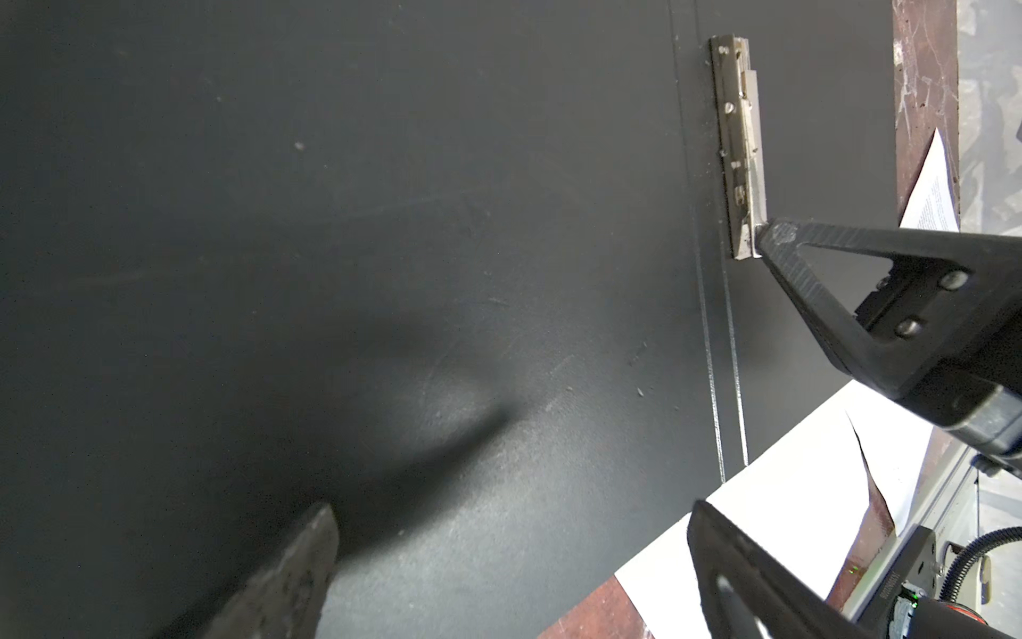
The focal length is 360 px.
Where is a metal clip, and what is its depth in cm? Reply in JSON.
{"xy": [729, 49], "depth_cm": 16.7}
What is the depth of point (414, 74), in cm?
10.3
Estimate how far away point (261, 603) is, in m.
0.069
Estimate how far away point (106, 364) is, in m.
0.076
